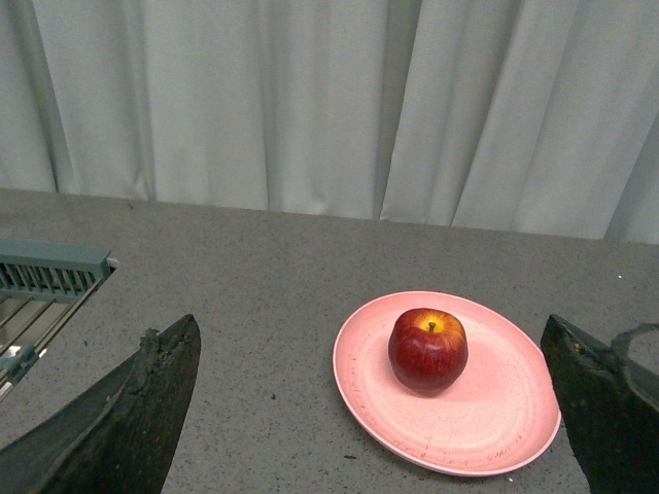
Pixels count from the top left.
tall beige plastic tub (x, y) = Tall beige plastic tub not found
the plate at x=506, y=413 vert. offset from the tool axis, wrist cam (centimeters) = 27 down
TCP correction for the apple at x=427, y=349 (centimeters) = 8 to the right; 20 down
